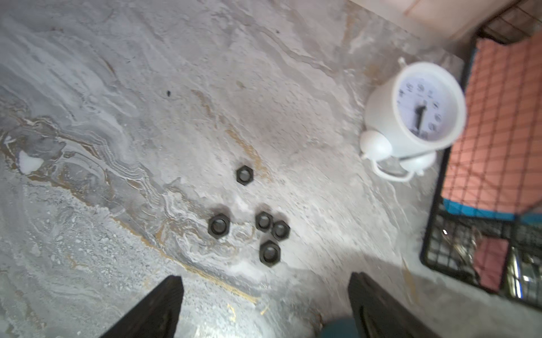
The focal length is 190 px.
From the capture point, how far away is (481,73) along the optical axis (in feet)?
0.767

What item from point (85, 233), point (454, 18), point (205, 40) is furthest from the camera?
point (454, 18)

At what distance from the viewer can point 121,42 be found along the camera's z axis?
19.4 centimetres

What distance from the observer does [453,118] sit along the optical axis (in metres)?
0.197

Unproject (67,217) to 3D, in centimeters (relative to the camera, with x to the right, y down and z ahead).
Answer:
(-18.4, 3.8, 17.6)

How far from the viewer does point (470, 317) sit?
219mm

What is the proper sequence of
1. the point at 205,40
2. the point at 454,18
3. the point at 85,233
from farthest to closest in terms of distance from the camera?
1. the point at 454,18
2. the point at 205,40
3. the point at 85,233

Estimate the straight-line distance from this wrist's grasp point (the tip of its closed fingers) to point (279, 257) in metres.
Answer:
0.096

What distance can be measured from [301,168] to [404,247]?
0.147 m

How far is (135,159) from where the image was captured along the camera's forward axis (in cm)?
18.7

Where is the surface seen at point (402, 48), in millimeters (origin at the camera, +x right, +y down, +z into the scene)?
(170, -147, 237)

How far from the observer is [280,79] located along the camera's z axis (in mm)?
213

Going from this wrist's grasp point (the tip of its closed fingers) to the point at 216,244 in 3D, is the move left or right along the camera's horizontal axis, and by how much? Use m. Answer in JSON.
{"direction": "left", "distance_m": 0.050}

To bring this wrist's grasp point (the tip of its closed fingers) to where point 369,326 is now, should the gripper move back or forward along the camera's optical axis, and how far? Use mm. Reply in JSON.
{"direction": "back", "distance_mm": 17}

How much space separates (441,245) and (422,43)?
0.235 metres

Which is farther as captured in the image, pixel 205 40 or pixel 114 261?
pixel 205 40

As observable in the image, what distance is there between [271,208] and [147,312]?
5.53 inches

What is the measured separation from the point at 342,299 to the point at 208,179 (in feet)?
0.609

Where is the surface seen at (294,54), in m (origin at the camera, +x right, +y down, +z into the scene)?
(0.033, -0.127, 0.218)

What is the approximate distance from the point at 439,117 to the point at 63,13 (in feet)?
1.315

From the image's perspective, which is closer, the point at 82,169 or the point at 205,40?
the point at 82,169

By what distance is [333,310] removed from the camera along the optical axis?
0.658 ft

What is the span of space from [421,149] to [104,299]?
0.331 metres

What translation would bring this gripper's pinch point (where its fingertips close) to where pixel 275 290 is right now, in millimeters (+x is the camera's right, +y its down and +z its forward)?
(9, 63, 99)

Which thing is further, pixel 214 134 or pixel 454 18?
pixel 454 18

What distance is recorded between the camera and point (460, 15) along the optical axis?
24.5 cm

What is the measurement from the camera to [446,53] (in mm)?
245
